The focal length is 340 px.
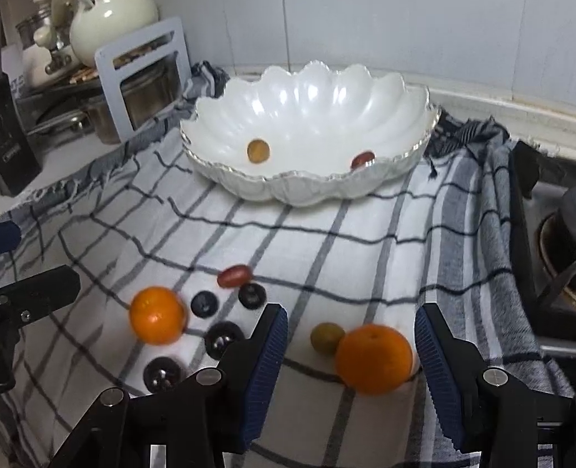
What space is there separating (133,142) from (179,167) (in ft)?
0.33

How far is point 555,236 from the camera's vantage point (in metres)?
0.22

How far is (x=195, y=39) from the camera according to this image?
1.716 ft

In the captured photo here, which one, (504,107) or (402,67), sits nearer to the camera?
(504,107)

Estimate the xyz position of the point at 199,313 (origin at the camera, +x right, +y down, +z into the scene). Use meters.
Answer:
(-0.069, 0.060, 0.252)

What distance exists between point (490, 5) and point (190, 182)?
436 mm

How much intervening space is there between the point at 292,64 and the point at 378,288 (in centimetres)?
39.7

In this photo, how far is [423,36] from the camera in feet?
1.24

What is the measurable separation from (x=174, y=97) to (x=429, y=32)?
0.43m

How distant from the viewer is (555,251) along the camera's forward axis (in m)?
0.22

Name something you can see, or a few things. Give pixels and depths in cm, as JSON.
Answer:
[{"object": "orange", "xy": [374, 358], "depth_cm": 18.1}, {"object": "bowl", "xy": [310, 184], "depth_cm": 26.5}]

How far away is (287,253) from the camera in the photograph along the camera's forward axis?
29.3cm

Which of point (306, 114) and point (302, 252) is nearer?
point (302, 252)

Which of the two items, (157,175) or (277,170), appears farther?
(157,175)

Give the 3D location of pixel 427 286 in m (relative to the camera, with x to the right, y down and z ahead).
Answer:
(0.100, 0.039, 0.230)

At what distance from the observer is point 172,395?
74 millimetres

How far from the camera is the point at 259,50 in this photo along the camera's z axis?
19.51 inches

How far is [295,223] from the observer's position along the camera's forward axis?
32.0 centimetres
